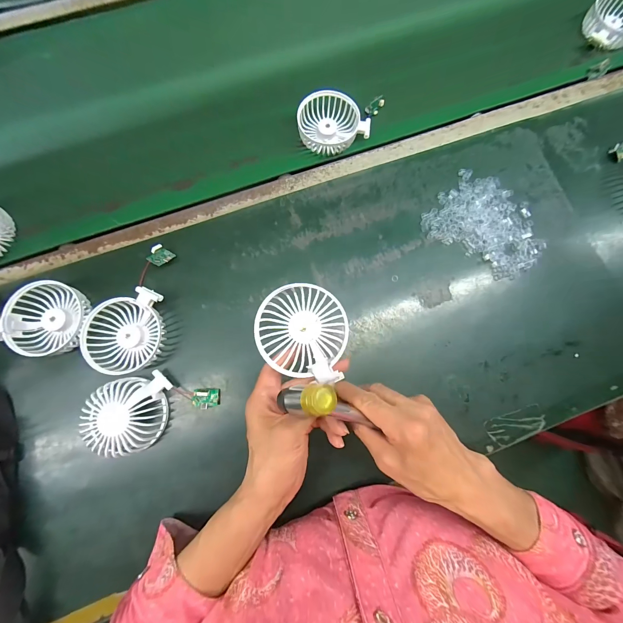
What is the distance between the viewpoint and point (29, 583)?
0.993 ft

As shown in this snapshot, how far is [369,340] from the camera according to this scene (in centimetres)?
37.3

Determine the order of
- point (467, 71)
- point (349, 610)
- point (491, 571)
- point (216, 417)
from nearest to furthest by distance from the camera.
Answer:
1. point (349, 610)
2. point (491, 571)
3. point (216, 417)
4. point (467, 71)

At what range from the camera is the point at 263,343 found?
28.3 centimetres

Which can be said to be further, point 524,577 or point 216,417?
point 216,417

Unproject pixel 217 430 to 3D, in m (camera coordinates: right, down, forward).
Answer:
(-0.116, 0.146, 0.349)

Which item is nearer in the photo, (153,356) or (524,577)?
(524,577)

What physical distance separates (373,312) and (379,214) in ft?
0.463

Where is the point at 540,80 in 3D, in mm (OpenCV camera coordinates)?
(410, -413, 509)

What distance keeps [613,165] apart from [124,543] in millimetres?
831

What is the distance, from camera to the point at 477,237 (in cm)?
39.4

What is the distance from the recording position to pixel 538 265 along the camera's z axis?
38.8cm

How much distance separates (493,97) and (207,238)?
622 millimetres

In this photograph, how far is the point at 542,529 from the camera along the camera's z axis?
0.243 m

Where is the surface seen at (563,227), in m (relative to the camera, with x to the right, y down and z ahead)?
(0.359, -0.119, 0.405)

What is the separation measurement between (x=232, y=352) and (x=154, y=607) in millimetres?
237

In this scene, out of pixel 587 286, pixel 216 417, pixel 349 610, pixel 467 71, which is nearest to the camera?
pixel 349 610

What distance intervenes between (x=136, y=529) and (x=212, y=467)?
0.104 meters

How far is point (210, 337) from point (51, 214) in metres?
0.295

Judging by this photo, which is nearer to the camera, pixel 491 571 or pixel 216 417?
pixel 491 571

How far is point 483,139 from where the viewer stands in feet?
1.419

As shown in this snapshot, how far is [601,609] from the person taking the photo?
0.228m

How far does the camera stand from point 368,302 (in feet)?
1.251
